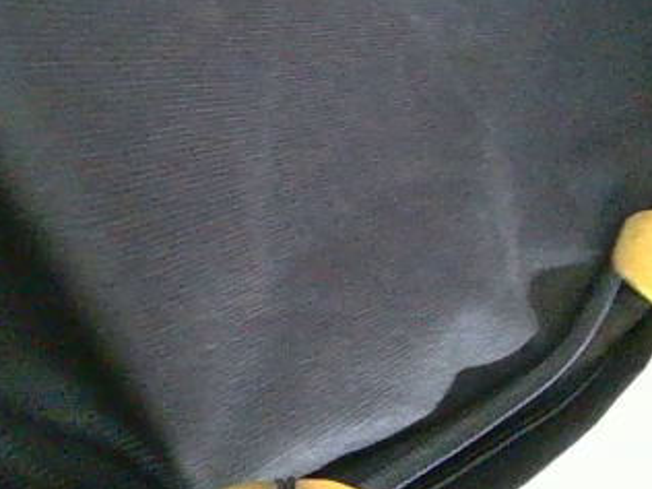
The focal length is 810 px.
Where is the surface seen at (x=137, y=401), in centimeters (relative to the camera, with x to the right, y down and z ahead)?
(-2.7, 2.2, 11.2)

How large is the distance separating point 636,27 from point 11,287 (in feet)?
0.601

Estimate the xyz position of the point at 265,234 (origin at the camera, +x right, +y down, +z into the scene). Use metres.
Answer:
(-0.010, -0.002, 0.133)

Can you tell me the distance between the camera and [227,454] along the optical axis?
11.7cm

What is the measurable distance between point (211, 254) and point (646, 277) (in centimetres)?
11.6

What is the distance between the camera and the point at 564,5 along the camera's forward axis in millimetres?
212

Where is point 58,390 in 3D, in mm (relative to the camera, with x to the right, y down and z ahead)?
(-36, 20, 107)

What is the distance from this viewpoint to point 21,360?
0.344 ft

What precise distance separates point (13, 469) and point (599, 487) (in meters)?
0.469

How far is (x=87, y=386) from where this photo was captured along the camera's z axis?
10.9cm

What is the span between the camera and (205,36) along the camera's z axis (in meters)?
0.133

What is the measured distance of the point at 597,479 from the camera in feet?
1.643

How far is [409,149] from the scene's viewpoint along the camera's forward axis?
16.7cm

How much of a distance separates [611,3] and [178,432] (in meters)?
0.171

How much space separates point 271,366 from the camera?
12.7cm

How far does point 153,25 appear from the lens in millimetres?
126

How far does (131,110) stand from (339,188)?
4.5cm

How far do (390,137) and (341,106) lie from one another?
0.014m
